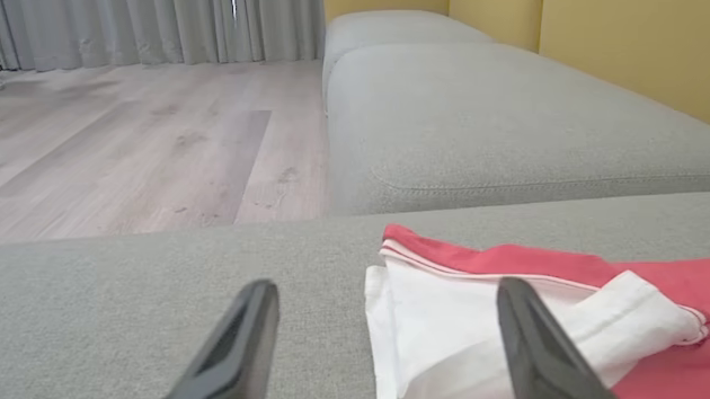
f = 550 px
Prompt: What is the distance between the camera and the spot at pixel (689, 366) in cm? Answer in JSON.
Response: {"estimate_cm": 23.2}

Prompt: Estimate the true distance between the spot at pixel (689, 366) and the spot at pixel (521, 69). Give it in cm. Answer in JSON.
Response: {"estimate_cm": 98.0}

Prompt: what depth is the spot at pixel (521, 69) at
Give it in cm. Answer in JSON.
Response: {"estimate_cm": 113.2}

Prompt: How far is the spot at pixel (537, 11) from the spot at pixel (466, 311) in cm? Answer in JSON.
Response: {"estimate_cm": 159.1}

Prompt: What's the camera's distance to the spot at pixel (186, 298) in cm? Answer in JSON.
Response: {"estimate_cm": 33.6}

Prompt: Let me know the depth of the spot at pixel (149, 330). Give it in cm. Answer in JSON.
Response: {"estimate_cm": 30.5}

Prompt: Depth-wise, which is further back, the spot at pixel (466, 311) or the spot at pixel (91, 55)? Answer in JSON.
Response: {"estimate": "spot at pixel (91, 55)"}

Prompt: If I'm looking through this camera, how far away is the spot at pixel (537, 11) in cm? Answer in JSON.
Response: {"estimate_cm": 164.2}

